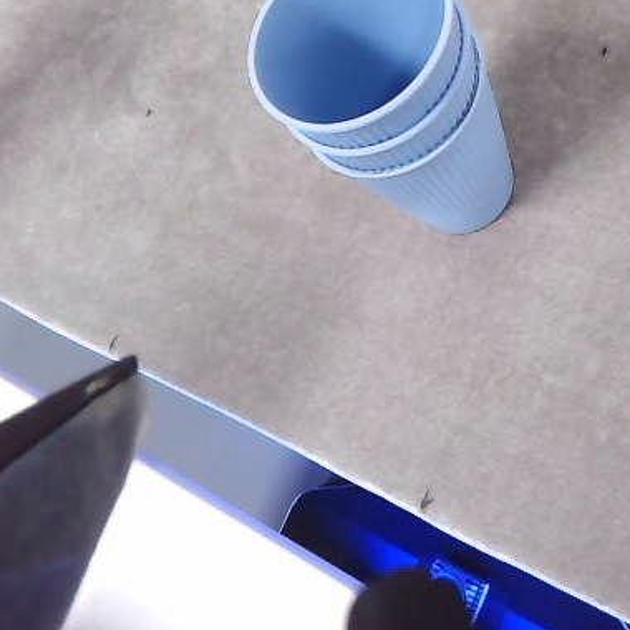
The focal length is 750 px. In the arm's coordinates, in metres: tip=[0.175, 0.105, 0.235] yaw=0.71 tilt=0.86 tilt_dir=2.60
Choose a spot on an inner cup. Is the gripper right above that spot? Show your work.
Inner cup: pixel (348, 30)
Going straight down, the gripper lands at: (567, 498)
Offset right in the image ≈ -0.059 m
Offset up in the image ≈ 0.176 m
Image right, in the arm's axes = (cos(yaw), sin(yaw)) = (cos(0.71), sin(0.71)) = (0.758, 0.652)
Image up, in the arm's axes = (-sin(yaw), cos(yaw)) = (-0.652, 0.758)
Move = offset right × image right + offset up × image up = -0.059 × (0.758, 0.652) + 0.176 × (-0.652, 0.758) = (-0.159, 0.095) m
Goal = tip + move = (0.175, 0.105) + (-0.159, 0.095) = (0.016, 0.200) m
Distance to move = √((-0.159)² + 0.095²) = 0.185 m
Lined up (within 0.02 m)? 0.185 ≥ 0.02, so no
